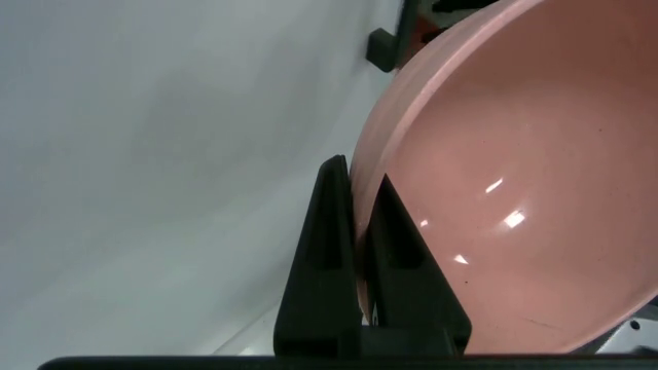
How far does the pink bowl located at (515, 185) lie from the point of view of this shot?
approx. 0.167 m
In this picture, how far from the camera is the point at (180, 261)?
approx. 0.234 m
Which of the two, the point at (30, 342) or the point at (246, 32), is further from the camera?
the point at (30, 342)
